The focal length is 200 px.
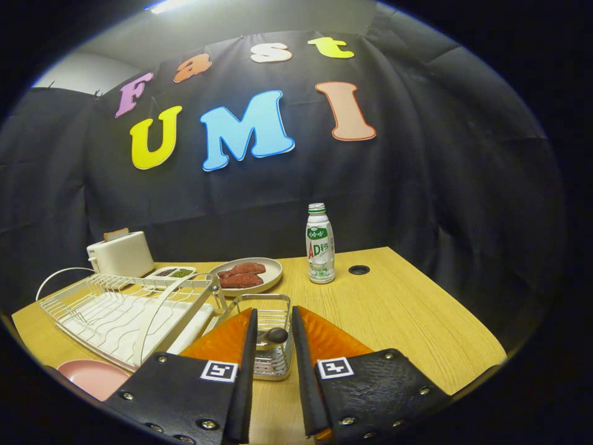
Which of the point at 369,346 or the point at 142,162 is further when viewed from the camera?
the point at 142,162

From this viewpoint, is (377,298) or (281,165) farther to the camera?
(281,165)

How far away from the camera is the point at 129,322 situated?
0.244 m

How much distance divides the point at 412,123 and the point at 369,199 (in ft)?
1.286

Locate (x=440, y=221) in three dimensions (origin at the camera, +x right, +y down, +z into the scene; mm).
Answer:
(545, -11, 620)

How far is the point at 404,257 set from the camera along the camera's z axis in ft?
2.162

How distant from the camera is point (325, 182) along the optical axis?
2.045 ft

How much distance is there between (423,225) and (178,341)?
0.796m

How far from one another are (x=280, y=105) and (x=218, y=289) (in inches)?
26.25

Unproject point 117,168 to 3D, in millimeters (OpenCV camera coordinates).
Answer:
(-825, -312, 640)

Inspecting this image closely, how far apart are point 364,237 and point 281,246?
0.280 m

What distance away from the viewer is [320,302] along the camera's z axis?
0.355 m

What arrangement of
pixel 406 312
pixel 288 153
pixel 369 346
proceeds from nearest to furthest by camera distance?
pixel 369 346 → pixel 406 312 → pixel 288 153

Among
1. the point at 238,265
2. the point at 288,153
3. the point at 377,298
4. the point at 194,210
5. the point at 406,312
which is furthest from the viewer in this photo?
the point at 194,210

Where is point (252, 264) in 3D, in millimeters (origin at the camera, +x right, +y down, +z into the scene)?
(-125, 137, 559)

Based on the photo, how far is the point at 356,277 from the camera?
1.476 feet

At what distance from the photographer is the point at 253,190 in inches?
25.32

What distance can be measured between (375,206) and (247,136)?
19.77 inches

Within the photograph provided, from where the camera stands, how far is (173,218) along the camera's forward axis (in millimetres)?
674

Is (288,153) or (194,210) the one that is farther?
(194,210)

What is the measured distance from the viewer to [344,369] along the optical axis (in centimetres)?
6.0

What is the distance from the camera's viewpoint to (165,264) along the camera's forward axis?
0.655 m

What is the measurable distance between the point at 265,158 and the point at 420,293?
0.604 meters
